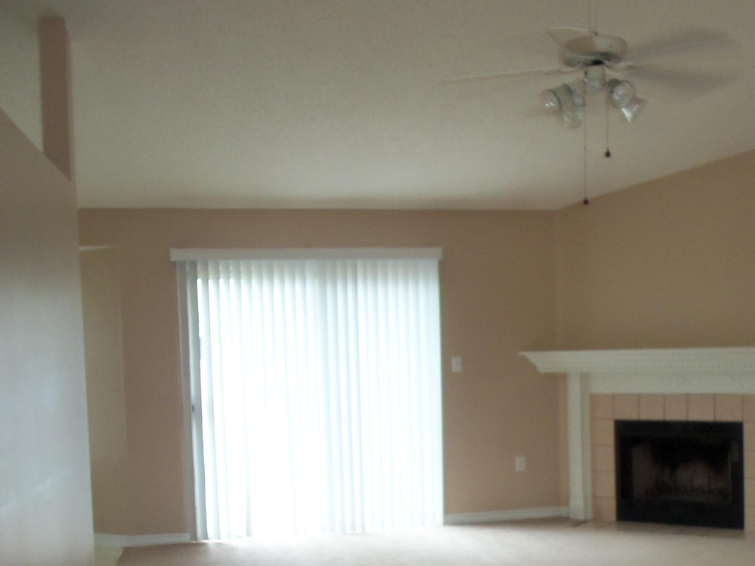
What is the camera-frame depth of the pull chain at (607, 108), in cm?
419.0
